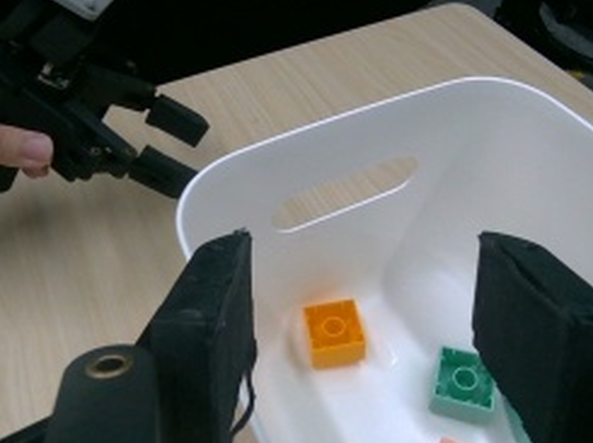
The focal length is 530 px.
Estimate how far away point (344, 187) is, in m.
0.409
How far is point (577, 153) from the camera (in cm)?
23.7
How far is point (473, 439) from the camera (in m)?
0.285
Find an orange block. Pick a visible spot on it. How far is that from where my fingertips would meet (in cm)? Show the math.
Where the fingertips would meet: pixel (360, 266), depth ~ 11.2 cm
Orange block: pixel (332, 318), depth ~ 30.5 cm
Forward = object depth - fingertip depth = 30.5 - 11.2 = 19.3 cm
Right of the fingertips ~ -0.1 cm
Down from the fingertips ~ 4.1 cm
Straight-line distance = sqrt(forward**2 + right**2 + down**2) = sqrt(19.3**2 + (-0.1)**2 + 4.1**2) = 19.7 cm
